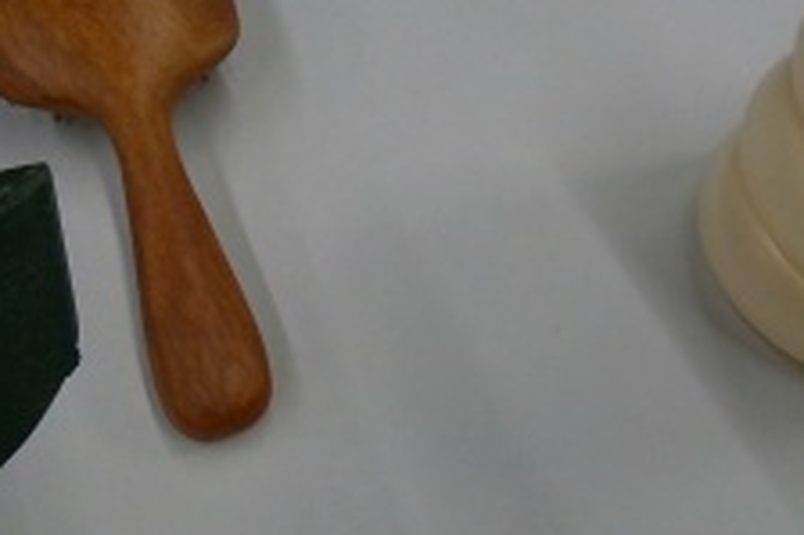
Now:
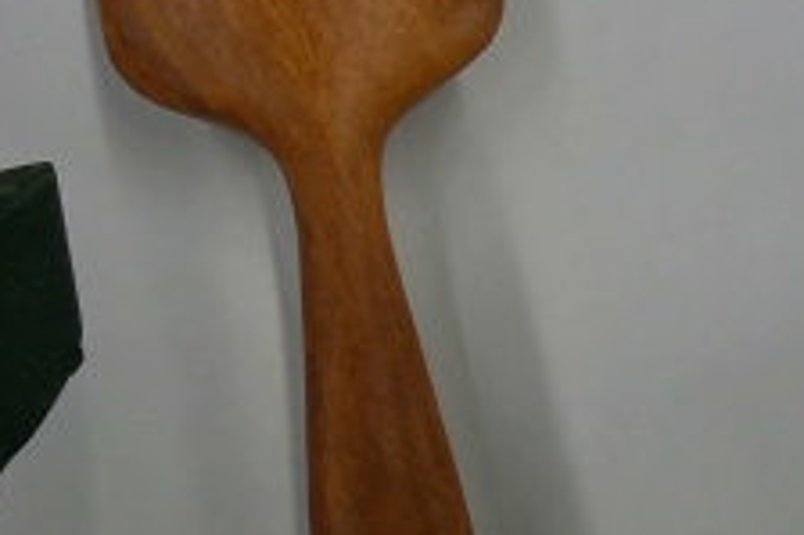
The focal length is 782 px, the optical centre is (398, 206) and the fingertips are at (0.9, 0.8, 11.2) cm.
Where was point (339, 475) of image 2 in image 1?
[158, 290]
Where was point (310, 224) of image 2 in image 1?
[125, 153]
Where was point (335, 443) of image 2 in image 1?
[155, 273]
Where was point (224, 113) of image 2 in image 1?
[62, 98]
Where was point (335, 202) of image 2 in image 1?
[141, 137]
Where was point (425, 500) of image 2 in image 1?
[217, 297]
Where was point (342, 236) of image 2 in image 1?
[147, 155]
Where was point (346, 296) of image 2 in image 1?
[153, 189]
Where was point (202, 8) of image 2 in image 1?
[44, 40]
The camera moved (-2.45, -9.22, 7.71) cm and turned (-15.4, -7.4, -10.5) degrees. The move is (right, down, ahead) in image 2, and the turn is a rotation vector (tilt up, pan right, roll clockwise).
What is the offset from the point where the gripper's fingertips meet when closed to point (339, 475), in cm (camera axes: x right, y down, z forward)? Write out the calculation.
Match in image 1: (158, 290)
Lens distortion: small
Without the rotation = (158, 290) rotated by (15.4, 7.4, 10.5) degrees = (270, 44)
Disparity in y = 44 - 475 = -431 px
Pixels from centre = 44 - 206 = -162 px
Depth = (focal length * move down - pixels from centre * move ahead) / disparity = (782 * (-9.22) - (-162) * 7.71) / (-431) = (-7210.04 - (-1249.02)) / (-431) = -5961.02 / (-431) = 13.8 cm
Right of the camera = (x - centre x) * depth / focal length = (339 - 398) * 13.8 / 782 = -1.0 cm
Down from the camera = (y - centre y) * depth / focal length = (475 - 206) * 13.8 / 782 = 4.7 cm
Offset = (right, down, depth) - fingertips = (-1.0, 4.7, 13.8) - (0.9, 0.8, 11.2) = (-1.9, 3.9, 2.6) cm
Would the fingertips close on that exact spot? no
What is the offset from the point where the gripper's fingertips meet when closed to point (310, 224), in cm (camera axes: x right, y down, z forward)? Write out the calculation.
Match in image 1: (125, 153)
Lens distortion: small
Without the rotation = (125, 153) rotated by (15.4, 7.4, 10.5) degrees = (255, -103)
Disparity in y = -103 - 224 = -327 px
Pixels from centre = -103 - 206 = -309 px
Depth = (focal length * move down - pixels from centre * move ahead) / disparity = (782 * (-9.22) - (-309) * 7.71) / (-327) = (-7210.04 - (-2382.39)) / (-327) = -4827.65 / (-327) = 14.8 cm
Right of the camera = (x - centre x) * depth / focal length = (310 - 398) * 14.8 / 782 = -1.7 cm
Down from the camera = (y - centre y) * depth / focal length = (224 - 206) * 14.8 / 782 = 0.3 cm
Offset = (right, down, depth) - fingertips = (-1.7, 0.3, 14.8) - (0.9, 0.8, 11.2) = (-2.6, -0.5, 3.6) cm
Would the fingertips close on that exact spot? no
